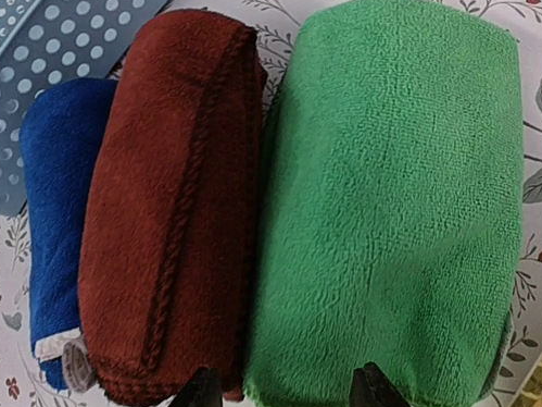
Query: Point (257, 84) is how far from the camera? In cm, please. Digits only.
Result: 14.1
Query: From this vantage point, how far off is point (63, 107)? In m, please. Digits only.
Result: 0.158
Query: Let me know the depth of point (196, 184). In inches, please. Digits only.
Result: 4.4
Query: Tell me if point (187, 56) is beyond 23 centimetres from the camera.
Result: no
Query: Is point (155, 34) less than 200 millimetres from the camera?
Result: yes
